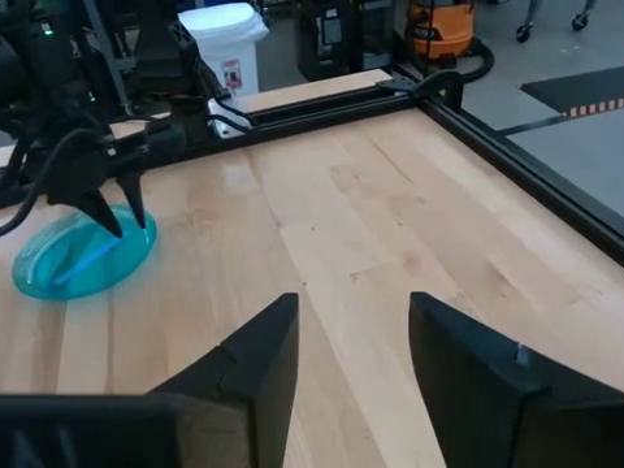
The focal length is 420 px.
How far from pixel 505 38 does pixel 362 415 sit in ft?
12.108

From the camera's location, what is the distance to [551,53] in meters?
3.002

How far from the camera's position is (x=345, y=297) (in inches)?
16.05

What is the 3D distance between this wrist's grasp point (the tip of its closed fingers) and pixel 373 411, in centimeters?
24.6

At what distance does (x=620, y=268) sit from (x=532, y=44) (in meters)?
3.376

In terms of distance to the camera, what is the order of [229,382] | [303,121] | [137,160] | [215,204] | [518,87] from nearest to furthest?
[229,382] → [137,160] → [215,204] → [303,121] → [518,87]

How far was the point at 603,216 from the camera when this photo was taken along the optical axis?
44.7 centimetres

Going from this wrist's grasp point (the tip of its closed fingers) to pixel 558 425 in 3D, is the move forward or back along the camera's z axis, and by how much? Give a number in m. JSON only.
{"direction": "back", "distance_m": 0.057}

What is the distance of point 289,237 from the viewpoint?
0.479 metres

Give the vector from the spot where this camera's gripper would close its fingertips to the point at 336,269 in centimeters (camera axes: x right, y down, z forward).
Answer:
(1.4, 1.8, 32.8)

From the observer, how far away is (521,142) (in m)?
2.197

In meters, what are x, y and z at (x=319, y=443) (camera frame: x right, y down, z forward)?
(0.005, 0.153, 0.306)

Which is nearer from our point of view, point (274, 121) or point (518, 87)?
point (274, 121)

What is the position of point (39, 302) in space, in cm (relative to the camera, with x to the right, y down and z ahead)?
(-28.0, 7.0, 43.0)

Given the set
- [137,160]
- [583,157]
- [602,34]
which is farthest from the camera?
[602,34]

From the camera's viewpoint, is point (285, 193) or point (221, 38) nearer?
point (285, 193)

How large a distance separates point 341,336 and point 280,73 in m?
2.773

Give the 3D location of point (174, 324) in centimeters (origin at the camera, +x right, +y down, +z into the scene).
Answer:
(-12.9, 8.5, 39.7)

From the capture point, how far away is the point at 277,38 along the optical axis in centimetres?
344.3

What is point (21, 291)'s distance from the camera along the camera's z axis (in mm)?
440

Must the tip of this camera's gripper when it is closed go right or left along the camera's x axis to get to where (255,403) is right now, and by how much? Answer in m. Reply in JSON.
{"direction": "left", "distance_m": 0.018}

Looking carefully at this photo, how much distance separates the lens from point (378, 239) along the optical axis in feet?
1.527

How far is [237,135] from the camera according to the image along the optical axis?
632 mm

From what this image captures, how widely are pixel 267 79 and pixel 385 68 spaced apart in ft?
2.544

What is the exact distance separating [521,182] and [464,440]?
0.510 metres

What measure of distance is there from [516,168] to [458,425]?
519mm
